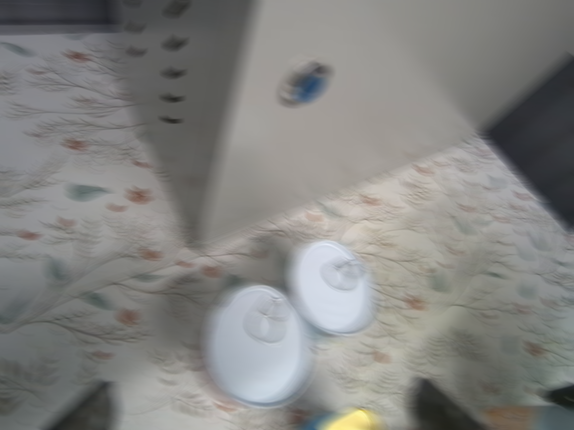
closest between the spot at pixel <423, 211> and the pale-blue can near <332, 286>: The pale-blue can near <332, 286>
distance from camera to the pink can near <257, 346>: 20.1cm
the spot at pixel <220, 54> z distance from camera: 14.5cm
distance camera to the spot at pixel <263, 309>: 21.4cm
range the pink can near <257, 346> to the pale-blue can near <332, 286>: 7.8cm
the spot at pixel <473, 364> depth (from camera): 33.4cm
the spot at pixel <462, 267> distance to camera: 39.9cm
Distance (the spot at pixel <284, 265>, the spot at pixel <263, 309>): 9.6cm
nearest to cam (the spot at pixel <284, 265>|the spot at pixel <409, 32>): The spot at pixel <409, 32>
